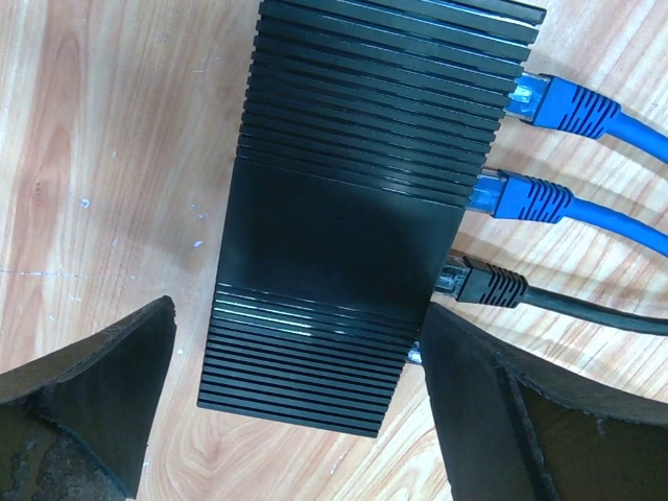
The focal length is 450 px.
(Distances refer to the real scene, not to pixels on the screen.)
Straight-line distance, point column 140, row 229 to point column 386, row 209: 8.6cm.
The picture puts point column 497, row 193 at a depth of 13.6cm.
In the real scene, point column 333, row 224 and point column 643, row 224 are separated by 9.8cm, point to point.
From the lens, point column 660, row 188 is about 15.6cm away.
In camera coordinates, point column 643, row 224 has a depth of 14.6cm.
